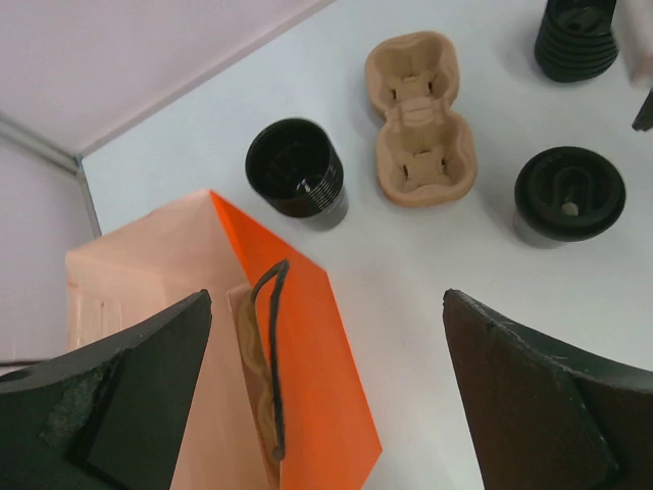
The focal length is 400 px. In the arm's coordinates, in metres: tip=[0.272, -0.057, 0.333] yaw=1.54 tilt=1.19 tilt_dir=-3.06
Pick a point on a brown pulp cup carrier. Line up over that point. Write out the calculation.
Brown pulp cup carrier: at (427, 167)
Going straight down, the gripper lands at: (403, 344)
Gap right in the image ≈ 0.042 m
Gap up in the image ≈ 0.200 m
Image right, in the arm's axes = (cos(yaw), sin(yaw)) = (cos(1.54), sin(1.54)) = (0.031, 1.000)
Image up, in the arm's axes = (-sin(yaw), cos(yaw)) = (-1.000, 0.031)
Move = gap right · image right + gap up · image up = 0.042 · (0.031, 1.000) + 0.200 · (-1.000, 0.031) = (-0.199, 0.048) m
New position = tip + move = (0.272, -0.057) + (-0.199, 0.048) = (0.073, -0.009) m
Distance to move = √((-0.199)² + 0.048²) = 0.205 m
Lined up before moving (within 0.02 m)? 0.205 ≥ 0.02, so no
